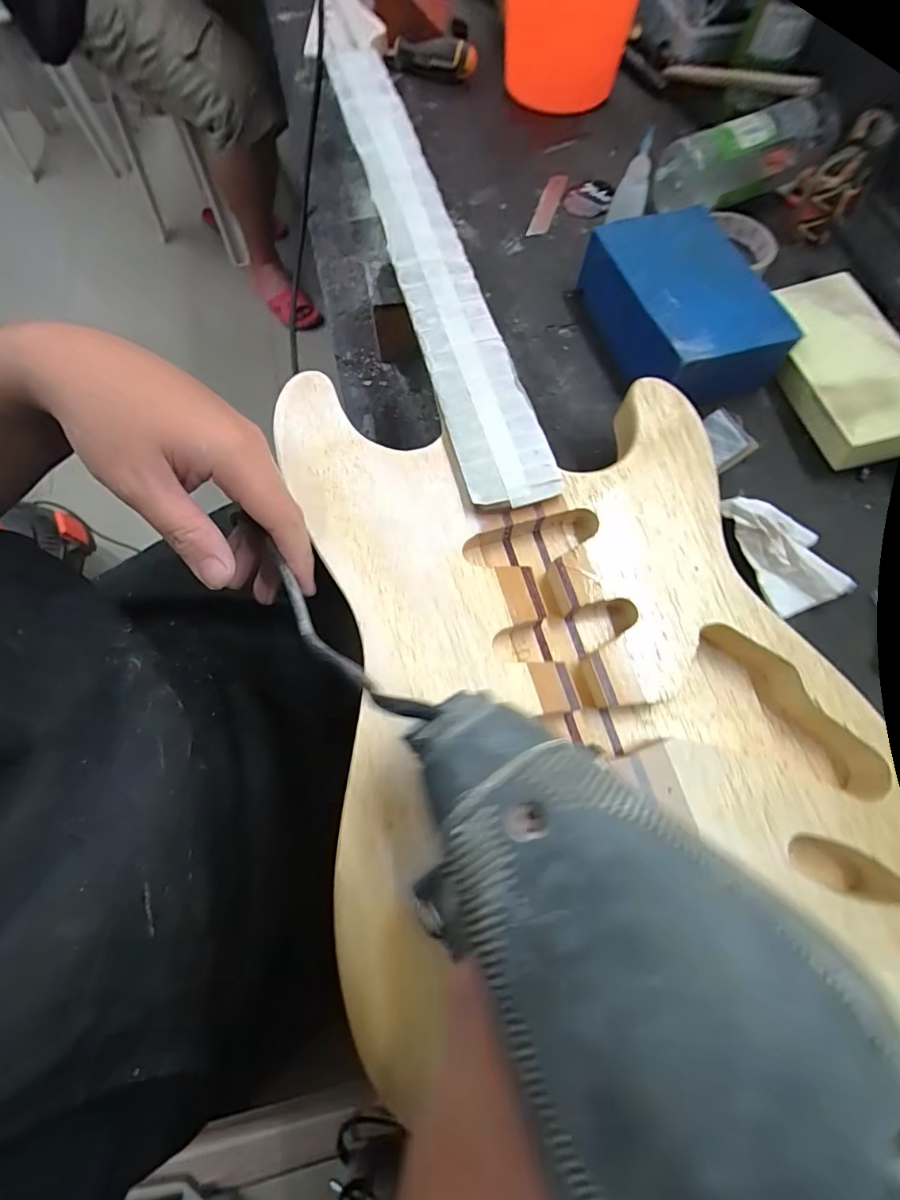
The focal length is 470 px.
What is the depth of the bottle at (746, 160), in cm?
45.3
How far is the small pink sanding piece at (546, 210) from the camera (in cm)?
48.4
